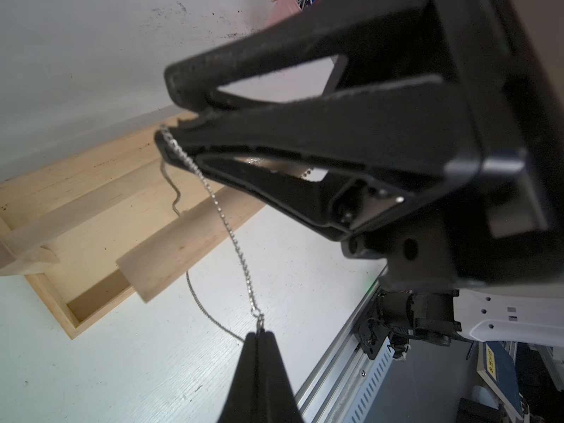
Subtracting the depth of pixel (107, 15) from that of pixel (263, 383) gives -24.8 centimetres.
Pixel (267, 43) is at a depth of 6.7 centimetres.
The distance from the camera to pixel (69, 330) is 20.5 centimetres.
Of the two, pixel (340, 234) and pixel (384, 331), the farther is pixel (384, 331).
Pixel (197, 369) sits 29.6 centimetres from the camera.
